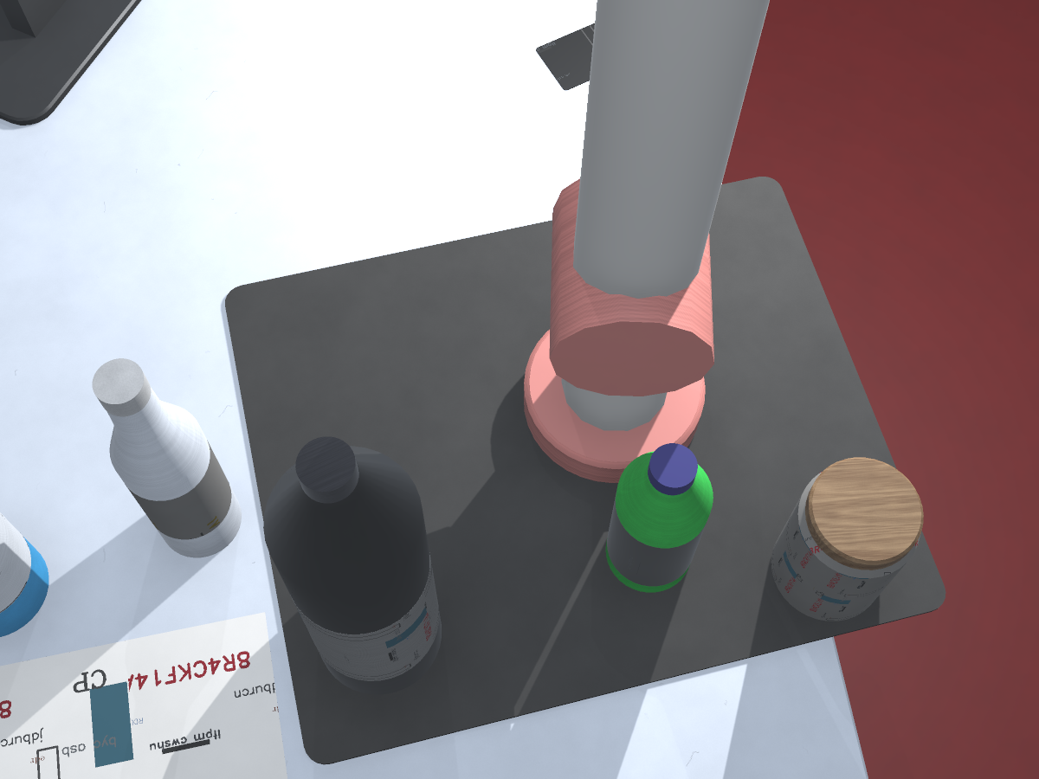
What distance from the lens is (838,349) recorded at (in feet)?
3.415

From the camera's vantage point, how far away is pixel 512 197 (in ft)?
3.624

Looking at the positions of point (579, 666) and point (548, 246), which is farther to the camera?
point (548, 246)

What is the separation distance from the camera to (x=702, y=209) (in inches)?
28.60

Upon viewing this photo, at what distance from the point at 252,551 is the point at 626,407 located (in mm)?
294

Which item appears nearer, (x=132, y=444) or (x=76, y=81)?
(x=132, y=444)

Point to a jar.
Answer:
(847, 538)

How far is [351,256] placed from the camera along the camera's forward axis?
42.45 inches

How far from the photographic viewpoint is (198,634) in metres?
0.939

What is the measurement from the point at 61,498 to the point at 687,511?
0.472 m

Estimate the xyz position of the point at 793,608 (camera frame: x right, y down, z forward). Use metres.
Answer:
(0.197, 0.158, 0.948)

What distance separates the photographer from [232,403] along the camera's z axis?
3.344ft

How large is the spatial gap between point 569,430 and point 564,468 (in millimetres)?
35

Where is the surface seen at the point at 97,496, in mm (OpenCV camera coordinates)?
(-315, 80, 985)

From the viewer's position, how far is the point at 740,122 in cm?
196.6

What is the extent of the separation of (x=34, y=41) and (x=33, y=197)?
0.159 m

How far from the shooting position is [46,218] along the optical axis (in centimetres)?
109.2

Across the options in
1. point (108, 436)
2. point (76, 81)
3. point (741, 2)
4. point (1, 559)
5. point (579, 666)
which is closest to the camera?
point (741, 2)
